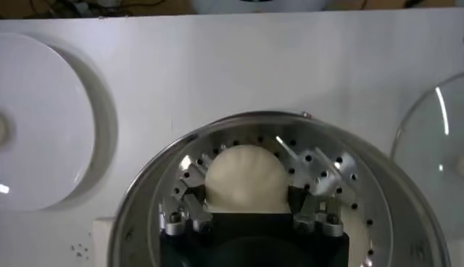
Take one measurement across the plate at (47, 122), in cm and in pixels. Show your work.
Physical size ≈ 29.7 cm
Edge pixels: (47, 46), (47, 206)
Size in pixels = 206 − 46 = 160 px
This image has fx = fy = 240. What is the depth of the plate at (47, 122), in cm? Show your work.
Depth = focal length × physical size / size in pixels = 240 × 29.7 / 160 = 44.5 cm
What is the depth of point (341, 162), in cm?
25.9
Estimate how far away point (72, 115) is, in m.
0.433
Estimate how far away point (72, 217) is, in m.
0.467
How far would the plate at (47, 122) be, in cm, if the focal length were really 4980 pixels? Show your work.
Depth = focal length × physical size / size in pixels = 4980 × 29.7 / 160 = 924.4 cm
